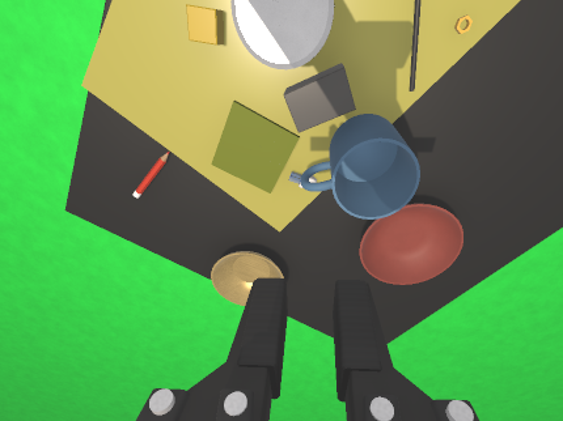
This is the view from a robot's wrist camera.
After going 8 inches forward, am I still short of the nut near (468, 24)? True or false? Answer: True
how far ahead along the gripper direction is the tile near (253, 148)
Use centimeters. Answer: 30.4 centimeters
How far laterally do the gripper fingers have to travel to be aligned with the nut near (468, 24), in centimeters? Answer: Right 14.9 centimeters
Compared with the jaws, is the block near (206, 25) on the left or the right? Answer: Left
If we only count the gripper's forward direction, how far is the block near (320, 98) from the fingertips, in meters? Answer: 0.268 meters
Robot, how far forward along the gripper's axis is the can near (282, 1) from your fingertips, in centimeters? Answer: 20.3 centimeters
